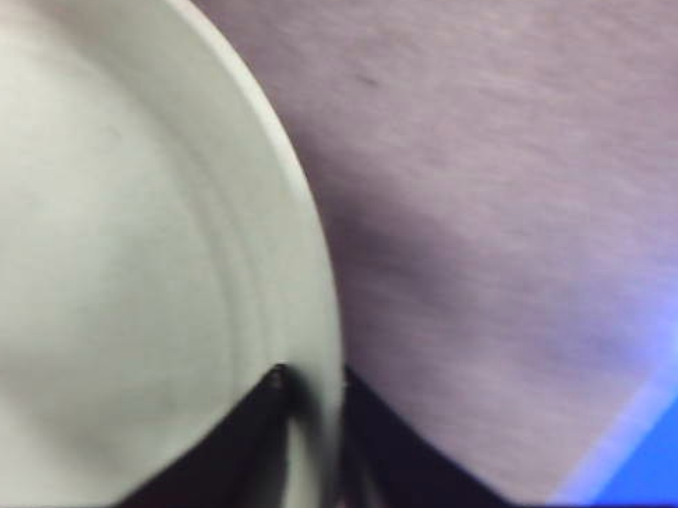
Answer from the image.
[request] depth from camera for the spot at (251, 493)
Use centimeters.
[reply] 9.0 centimetres
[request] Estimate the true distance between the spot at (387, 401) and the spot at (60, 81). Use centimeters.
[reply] 10.8 centimetres
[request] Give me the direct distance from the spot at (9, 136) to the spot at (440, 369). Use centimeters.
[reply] 11.7 centimetres
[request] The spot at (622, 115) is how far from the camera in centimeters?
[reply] 15.2 centimetres
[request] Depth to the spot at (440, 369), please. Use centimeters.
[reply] 15.3 centimetres
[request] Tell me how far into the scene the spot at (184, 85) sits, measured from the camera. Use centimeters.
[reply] 13.4 centimetres
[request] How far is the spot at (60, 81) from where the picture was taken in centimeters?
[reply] 14.7 centimetres
